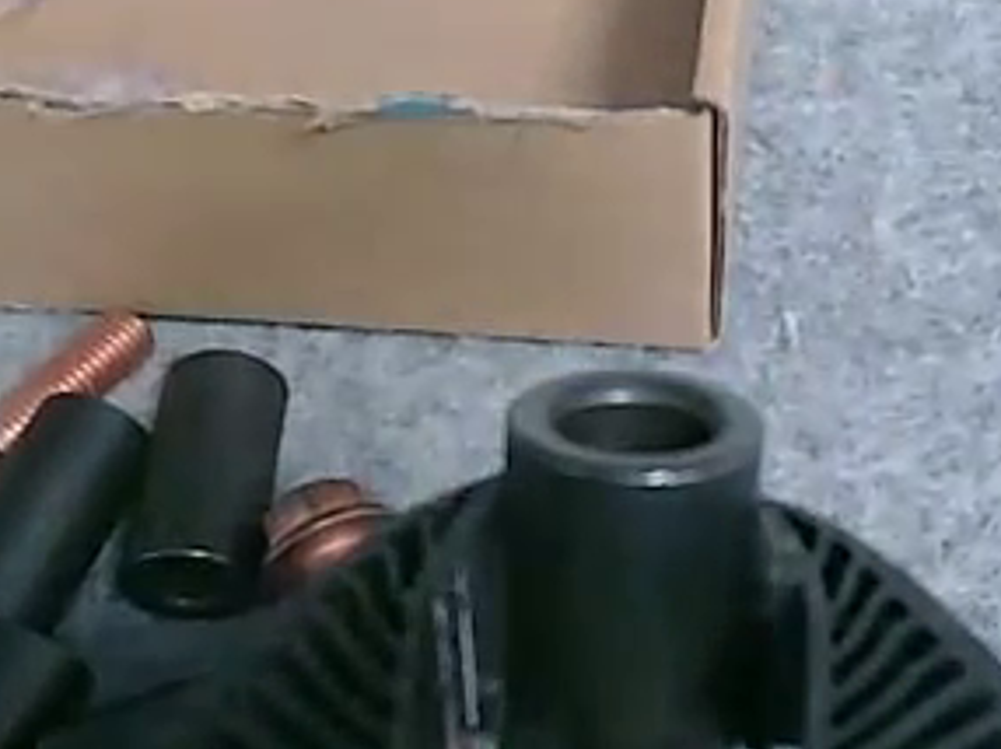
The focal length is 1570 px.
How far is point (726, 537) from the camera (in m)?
0.117
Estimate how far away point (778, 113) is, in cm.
28.2
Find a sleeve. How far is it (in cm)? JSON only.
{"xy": [593, 687], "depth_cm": 11.7}
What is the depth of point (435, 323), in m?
0.242
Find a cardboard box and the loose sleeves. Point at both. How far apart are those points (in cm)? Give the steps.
Cardboard box: at (208, 211), depth: about 22.5 cm
Loose sleeves: at (201, 481), depth: about 21.3 cm
Gap in the image plane: about 3.7 cm
Depth gap = 22.5 - 21.3 = 1.2 cm
Straight-line distance = sqrt(gap in the image plane^2 + depth gap^2) = sqrt(3.7^2 + 1.2^2) = 3.9 cm
